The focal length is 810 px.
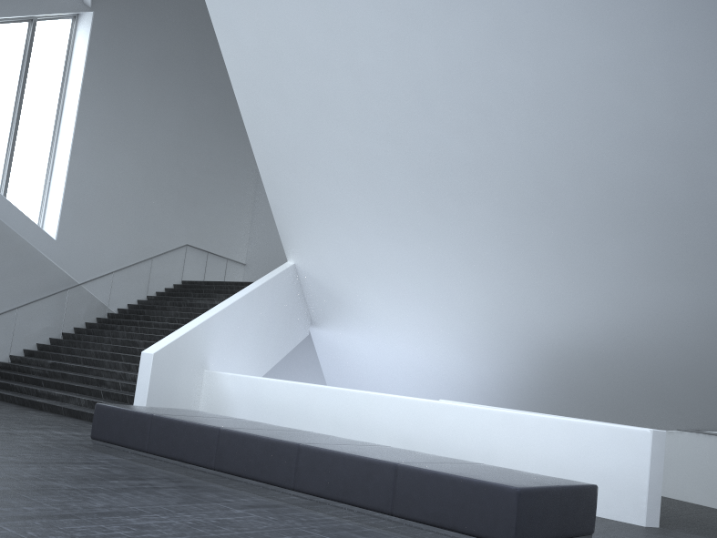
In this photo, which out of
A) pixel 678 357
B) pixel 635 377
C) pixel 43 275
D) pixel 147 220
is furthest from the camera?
pixel 147 220

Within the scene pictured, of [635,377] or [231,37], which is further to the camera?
[231,37]

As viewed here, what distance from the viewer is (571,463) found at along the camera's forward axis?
977 cm

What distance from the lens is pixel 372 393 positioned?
11903 mm

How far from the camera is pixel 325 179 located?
49.6 feet

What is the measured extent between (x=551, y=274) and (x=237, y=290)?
1078 cm

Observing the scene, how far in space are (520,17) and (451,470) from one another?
5663 mm

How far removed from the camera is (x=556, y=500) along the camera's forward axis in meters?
6.58

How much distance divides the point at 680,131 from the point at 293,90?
6.77 metres

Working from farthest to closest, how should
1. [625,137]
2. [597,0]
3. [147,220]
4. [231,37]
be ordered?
[147,220] > [231,37] > [625,137] > [597,0]

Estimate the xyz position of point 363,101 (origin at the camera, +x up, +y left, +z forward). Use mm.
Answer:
(2647, -70, 12832)

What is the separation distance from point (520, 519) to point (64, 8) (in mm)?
17636

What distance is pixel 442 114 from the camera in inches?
465

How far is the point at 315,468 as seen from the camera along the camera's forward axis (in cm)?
737

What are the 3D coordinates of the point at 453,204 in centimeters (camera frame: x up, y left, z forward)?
(104, -152, 1303)

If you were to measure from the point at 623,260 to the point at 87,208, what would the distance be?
14.0m

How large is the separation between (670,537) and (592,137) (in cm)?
481

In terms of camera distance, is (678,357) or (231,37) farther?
(231,37)

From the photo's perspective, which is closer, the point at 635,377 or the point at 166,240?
the point at 635,377

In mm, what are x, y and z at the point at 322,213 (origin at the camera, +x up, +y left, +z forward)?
(1100, 725, 16040)

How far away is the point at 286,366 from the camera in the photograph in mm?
25215

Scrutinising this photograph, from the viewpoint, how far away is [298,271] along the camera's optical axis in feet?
60.8

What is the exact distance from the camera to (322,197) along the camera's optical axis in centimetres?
1564
